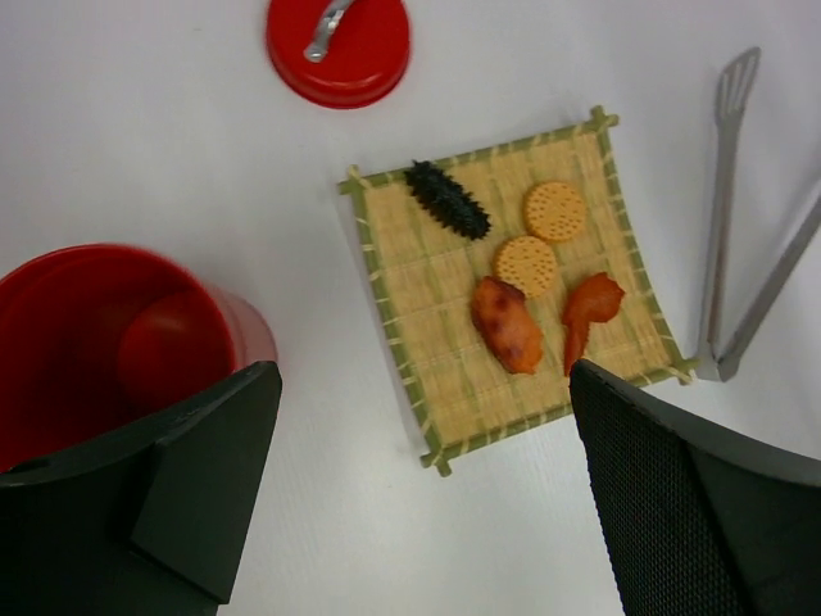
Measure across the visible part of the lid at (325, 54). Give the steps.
True size ~ 10.1 cm
Opposite edges: (270, 54), (409, 54)
Size in the image = 409 - 270 = 139 px
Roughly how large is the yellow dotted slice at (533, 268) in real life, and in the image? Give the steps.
True size ~ 4.6 cm
Opposite edges: (502, 246), (551, 281)
Size in the image = sqrt((551 - 502)**2 + (281 - 246)**2) = 60 px
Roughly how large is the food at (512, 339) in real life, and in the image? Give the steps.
True size ~ 7.7 cm
Opposite edges: (483, 278), (529, 374)
Size in the image = sqrt((529 - 483)**2 + (374 - 278)**2) = 106 px
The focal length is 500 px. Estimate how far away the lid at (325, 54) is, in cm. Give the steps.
Depth = focal length * true size / size in the image = 500 * 10.1 / 139 = 36.3 cm
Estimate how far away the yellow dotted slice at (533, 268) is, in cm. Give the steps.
Depth = focal length * true size / size in the image = 500 * 4.6 / 60 = 38.3 cm
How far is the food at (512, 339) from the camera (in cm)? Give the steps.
Depth = focal length * true size / size in the image = 500 * 7.7 / 106 = 36.3 cm
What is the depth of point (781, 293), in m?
0.426
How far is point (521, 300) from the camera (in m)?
0.363
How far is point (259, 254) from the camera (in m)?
0.357
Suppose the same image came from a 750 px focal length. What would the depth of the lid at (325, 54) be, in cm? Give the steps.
Depth = focal length * true size / size in the image = 750 * 10.1 / 139 = 54.5 cm
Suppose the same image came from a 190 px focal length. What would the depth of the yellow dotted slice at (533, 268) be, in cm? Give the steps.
Depth = focal length * true size / size in the image = 190 * 4.6 / 60 = 14.6 cm
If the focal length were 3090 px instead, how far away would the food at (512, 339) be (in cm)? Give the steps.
Depth = focal length * true size / size in the image = 3090 * 7.7 / 106 = 224.5 cm
